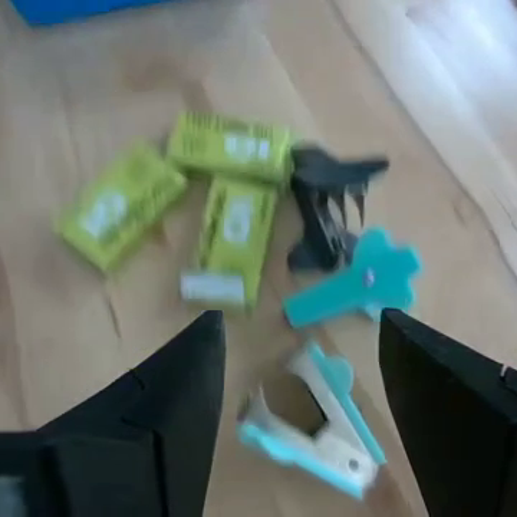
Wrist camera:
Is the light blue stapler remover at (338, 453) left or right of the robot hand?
right
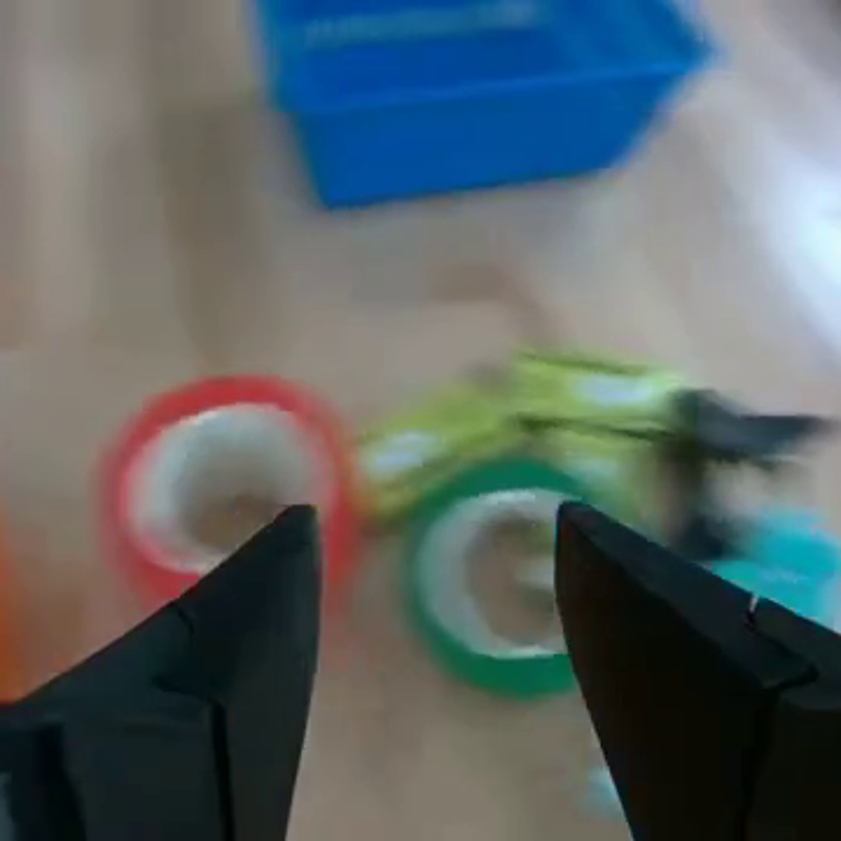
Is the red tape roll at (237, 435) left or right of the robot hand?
left
